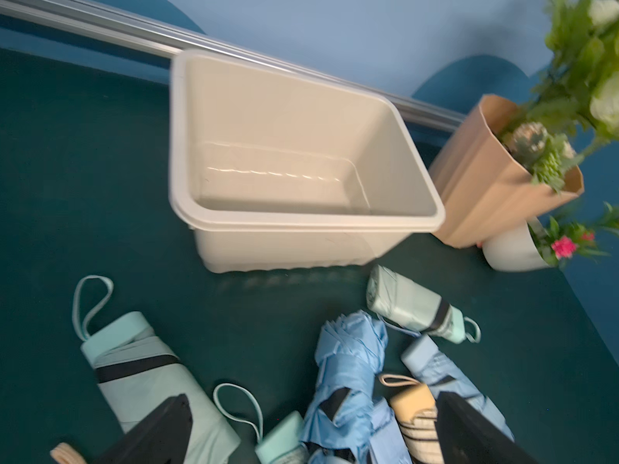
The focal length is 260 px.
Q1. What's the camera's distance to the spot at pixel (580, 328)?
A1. Estimated at 50.7 centimeters.

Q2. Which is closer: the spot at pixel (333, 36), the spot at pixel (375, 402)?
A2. It looks like the spot at pixel (375, 402) is nearer.

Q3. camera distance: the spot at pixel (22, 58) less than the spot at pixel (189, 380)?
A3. No.

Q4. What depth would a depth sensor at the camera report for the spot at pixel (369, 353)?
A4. About 26.8 centimeters.

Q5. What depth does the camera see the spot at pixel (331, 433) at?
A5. Roughly 22.1 centimeters.

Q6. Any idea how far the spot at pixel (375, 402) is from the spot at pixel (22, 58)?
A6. About 61.7 centimeters.

